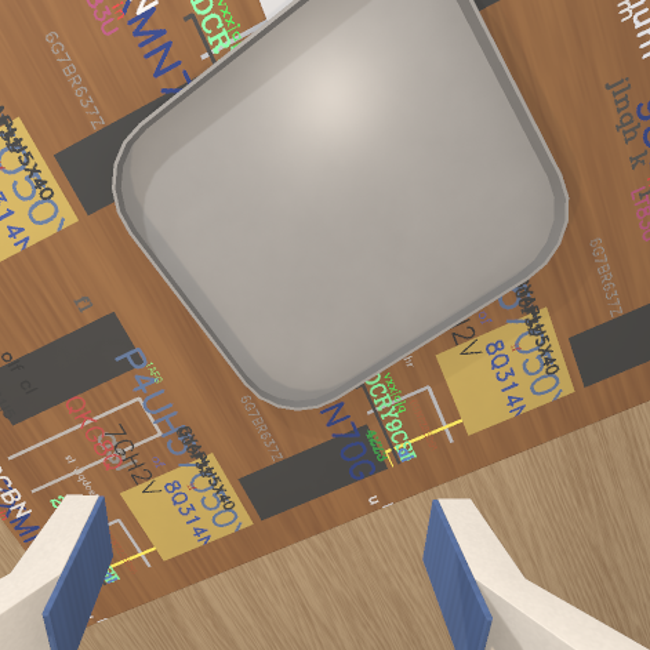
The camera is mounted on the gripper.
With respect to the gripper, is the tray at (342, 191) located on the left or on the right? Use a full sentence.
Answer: Horizontally, the tray is offset from the gripper to the right.
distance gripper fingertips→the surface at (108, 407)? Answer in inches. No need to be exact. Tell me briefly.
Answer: Distance from the fingertips to the surface at (108, 407): 13 in.
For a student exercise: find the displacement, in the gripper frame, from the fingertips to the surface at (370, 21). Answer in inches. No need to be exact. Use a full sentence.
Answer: The gripper-frame move from the fingertips to the surface at (370, 21) is 3 in right, 6 in up and 12 in forward.
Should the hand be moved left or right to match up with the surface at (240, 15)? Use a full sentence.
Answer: Measured against the claw, the surface at (240, 15) lies left.
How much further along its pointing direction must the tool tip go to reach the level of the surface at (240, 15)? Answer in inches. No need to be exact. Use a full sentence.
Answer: Moving straight along its axis, the tool tip reaches the level of the surface at (240, 15) after 12 in.
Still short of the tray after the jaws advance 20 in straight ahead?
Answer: nope
